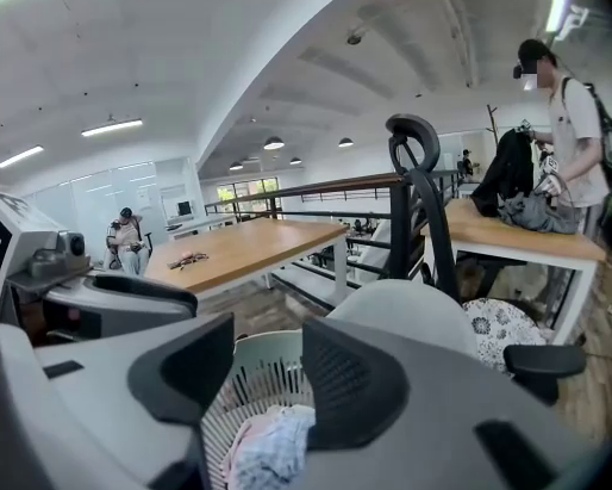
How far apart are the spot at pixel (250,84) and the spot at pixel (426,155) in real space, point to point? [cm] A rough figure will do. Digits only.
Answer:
185
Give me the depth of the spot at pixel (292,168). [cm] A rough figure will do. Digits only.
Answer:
604
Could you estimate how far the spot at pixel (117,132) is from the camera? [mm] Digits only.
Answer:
2137
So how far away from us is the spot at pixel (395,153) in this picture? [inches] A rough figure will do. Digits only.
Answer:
19
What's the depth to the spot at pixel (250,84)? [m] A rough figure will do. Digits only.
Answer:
1.31
